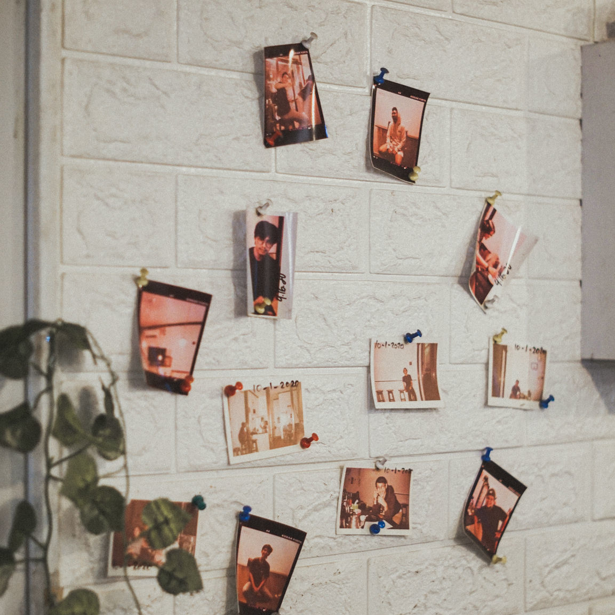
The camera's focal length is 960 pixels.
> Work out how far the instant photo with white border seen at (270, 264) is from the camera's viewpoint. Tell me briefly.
Roughly 789 millimeters from the viewpoint.
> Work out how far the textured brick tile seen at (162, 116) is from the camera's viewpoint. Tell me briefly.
Roughly 766 millimeters from the viewpoint.
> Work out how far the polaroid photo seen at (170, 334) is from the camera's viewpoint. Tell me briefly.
Roughly 762 millimeters from the viewpoint.
